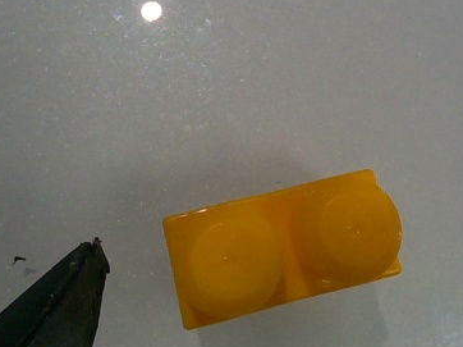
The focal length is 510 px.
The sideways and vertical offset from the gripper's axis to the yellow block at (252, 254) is 1 centimetre to the left and 2 centimetres down.
